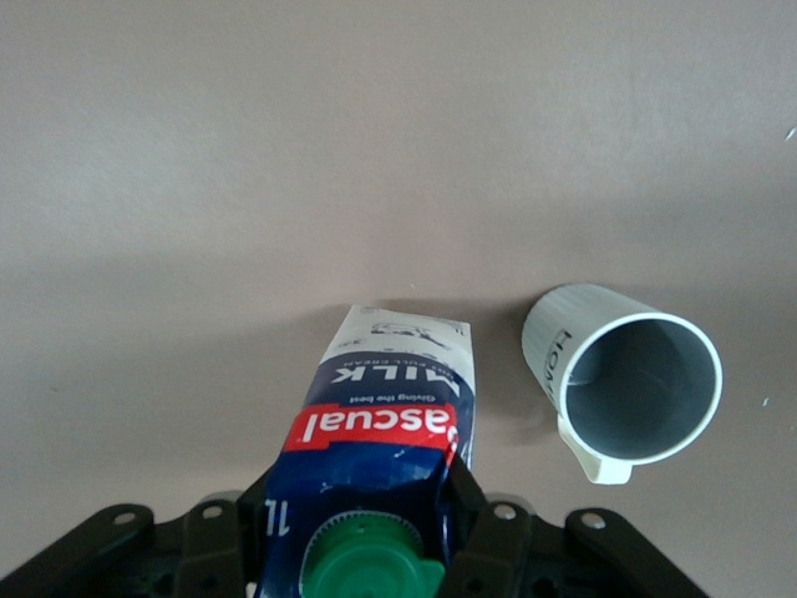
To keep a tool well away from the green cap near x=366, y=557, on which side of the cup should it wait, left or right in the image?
right
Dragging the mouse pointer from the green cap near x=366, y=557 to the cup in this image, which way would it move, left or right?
right
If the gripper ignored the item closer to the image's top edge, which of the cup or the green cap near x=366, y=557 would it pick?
the green cap
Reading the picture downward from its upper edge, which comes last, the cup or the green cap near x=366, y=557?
the green cap
